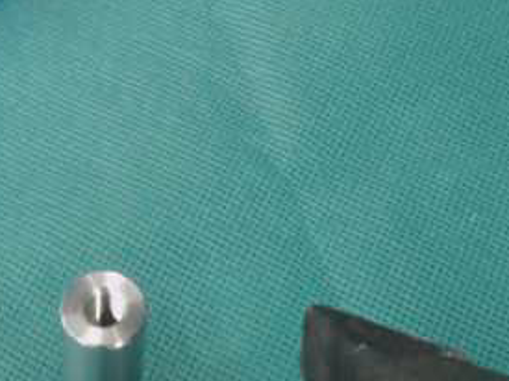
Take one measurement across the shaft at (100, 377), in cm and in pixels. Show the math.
Physical size ≈ 1.1 cm
Edge pixels: (63, 377), (139, 377)
Size in the image = 139 - 63 = 76 px
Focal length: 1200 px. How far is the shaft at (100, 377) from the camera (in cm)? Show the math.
Depth = focal length · physical size / size in the image = 1200 · 1.1 / 76 = 17.4 cm
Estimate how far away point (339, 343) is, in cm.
14.5
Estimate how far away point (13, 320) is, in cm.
21.2
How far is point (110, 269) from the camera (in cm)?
21.7
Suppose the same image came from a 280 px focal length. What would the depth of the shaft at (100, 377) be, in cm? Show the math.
Depth = focal length · physical size / size in the image = 280 · 1.1 / 76 = 4.1 cm
